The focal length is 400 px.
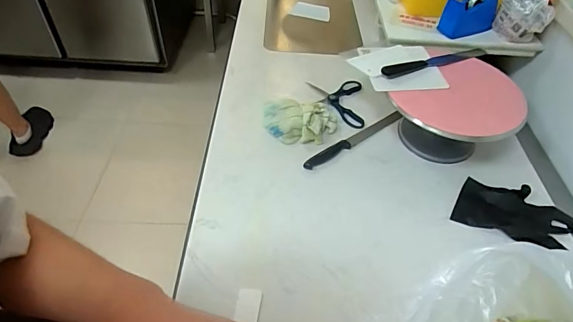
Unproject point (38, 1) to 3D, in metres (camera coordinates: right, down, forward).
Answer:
(-1.274, -0.828, 2.133)

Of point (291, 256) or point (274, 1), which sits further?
point (274, 1)

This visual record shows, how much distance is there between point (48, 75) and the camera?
247.8cm

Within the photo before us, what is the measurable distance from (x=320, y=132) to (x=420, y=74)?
0.797 ft

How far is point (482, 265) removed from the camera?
0.394m

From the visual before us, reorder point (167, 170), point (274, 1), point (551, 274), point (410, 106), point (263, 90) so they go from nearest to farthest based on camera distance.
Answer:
point (551, 274) → point (410, 106) → point (263, 90) → point (274, 1) → point (167, 170)

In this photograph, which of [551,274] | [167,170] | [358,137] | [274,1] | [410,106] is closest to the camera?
[551,274]

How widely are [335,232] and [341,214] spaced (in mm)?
45

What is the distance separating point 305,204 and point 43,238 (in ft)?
1.577

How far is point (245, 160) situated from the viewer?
82.9cm

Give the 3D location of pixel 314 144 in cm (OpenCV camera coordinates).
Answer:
(6.3, -3.6, 85.2)

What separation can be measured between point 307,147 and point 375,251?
26.9cm

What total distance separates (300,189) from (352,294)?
23.9 centimetres

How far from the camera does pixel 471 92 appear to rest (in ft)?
2.571

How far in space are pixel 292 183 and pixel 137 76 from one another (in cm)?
204.0

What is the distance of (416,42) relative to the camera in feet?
2.983

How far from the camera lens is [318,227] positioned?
727 millimetres

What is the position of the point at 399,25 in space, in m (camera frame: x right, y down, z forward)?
(0.276, -0.328, 0.930)

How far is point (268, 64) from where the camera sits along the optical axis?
109.1cm

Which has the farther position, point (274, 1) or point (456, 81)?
point (274, 1)

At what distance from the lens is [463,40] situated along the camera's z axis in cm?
91.1

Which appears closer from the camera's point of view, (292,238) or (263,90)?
(292,238)

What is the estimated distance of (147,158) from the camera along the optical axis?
2.205 metres
